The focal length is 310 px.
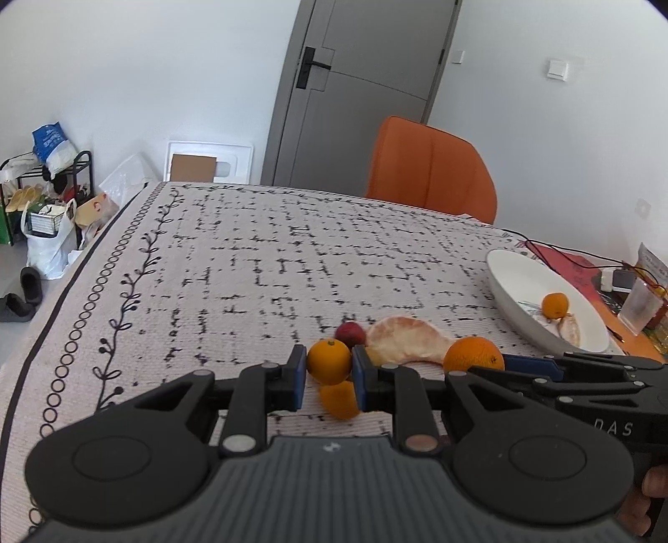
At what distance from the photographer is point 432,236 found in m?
0.446

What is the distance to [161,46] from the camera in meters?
1.037

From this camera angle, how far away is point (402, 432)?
0.202 ft

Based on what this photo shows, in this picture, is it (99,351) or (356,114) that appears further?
(356,114)

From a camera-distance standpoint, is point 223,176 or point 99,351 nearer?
point 99,351

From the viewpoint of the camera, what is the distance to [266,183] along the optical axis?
1632mm

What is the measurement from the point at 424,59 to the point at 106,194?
185.3 cm

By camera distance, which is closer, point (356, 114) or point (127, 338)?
point (127, 338)

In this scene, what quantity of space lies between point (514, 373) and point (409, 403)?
0.338ft

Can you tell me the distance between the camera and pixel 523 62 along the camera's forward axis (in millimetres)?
911

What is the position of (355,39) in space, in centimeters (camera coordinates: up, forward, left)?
(124.8, 126.7, -12.3)

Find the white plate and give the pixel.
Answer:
[517,296]

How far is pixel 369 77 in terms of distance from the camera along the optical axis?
141.3 centimetres

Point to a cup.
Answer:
(638, 305)

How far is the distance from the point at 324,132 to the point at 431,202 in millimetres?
943

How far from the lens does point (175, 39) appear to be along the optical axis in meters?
1.037

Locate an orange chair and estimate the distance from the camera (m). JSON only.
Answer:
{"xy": [432, 171], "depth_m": 0.837}

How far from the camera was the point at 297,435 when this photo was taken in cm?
16.1

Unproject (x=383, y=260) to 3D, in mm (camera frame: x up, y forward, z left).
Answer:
(21, 345, -58)

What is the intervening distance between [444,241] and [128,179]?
4.745 ft
